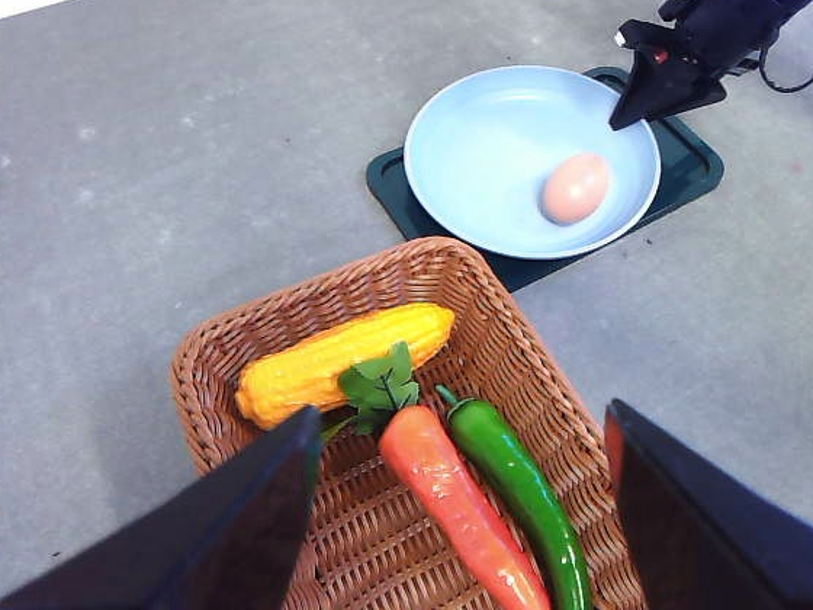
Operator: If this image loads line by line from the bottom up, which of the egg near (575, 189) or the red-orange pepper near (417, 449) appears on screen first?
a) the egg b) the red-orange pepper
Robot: b
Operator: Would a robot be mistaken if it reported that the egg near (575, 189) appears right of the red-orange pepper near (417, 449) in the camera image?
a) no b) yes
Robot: a
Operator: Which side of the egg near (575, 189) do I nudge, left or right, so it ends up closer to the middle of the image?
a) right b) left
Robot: a
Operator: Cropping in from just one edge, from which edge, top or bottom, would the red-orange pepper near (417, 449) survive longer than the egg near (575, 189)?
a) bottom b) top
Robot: b
